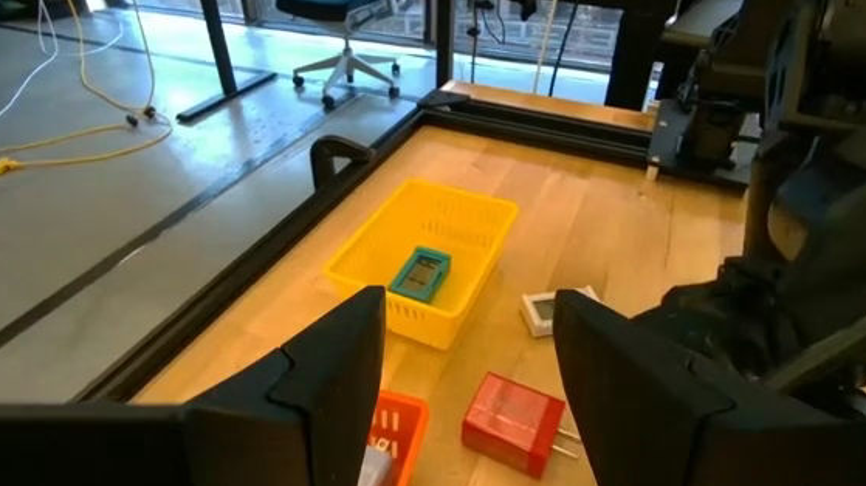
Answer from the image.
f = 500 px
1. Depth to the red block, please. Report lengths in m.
0.317 m
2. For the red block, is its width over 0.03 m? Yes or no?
Yes
